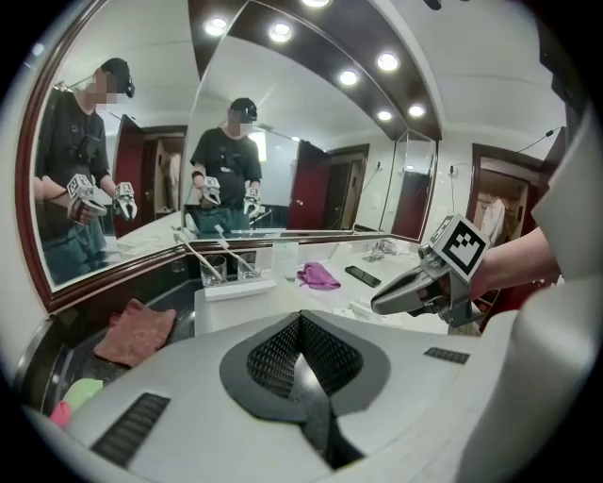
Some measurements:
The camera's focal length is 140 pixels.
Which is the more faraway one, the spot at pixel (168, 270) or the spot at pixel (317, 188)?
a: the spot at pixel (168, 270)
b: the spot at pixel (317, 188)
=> b
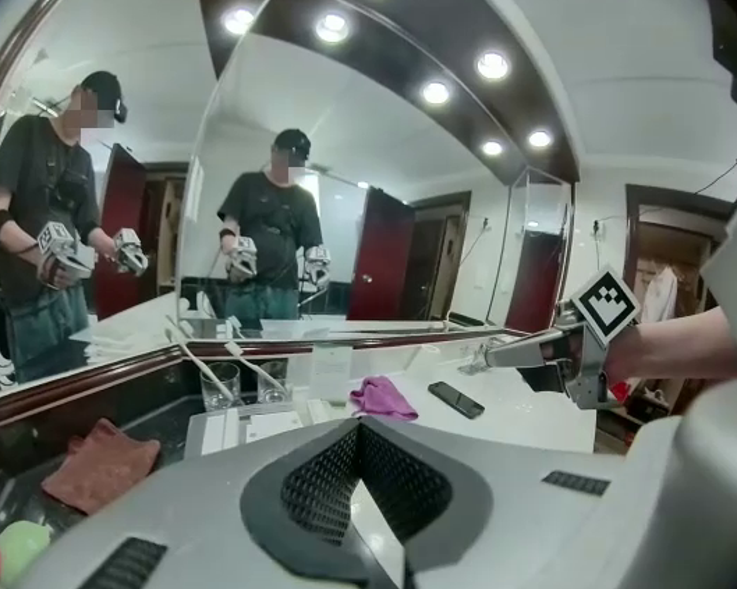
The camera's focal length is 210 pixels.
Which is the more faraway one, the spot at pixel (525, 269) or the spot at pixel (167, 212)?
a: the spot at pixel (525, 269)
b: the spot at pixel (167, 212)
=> b
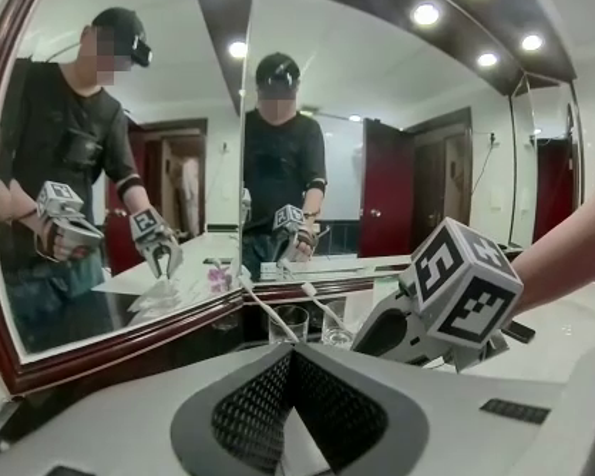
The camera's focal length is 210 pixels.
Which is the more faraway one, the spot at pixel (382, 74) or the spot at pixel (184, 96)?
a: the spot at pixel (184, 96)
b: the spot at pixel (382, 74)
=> a
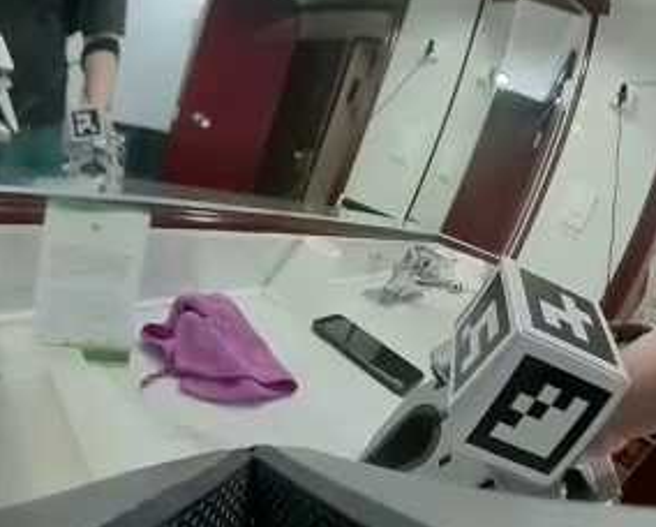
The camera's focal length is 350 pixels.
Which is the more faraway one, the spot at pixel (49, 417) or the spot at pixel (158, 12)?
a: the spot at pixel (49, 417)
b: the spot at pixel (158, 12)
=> b
